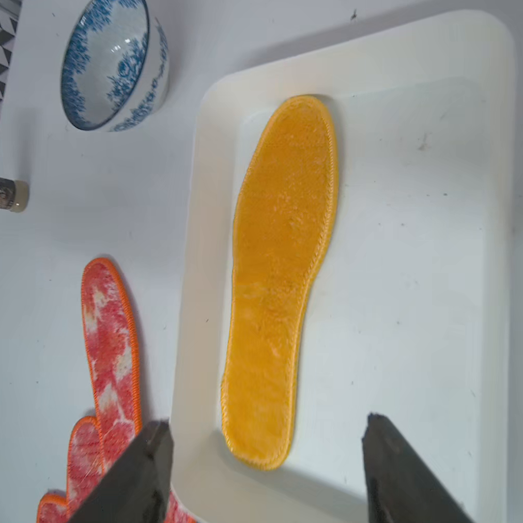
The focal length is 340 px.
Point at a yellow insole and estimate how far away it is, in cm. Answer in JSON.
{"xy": [287, 198], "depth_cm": 23.9}
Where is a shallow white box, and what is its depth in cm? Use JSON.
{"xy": [404, 344], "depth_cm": 19.7}
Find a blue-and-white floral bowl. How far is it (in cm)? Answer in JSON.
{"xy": [115, 65], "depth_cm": 35.4}
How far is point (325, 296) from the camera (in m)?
0.23
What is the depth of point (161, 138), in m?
0.33
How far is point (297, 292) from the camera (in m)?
0.23
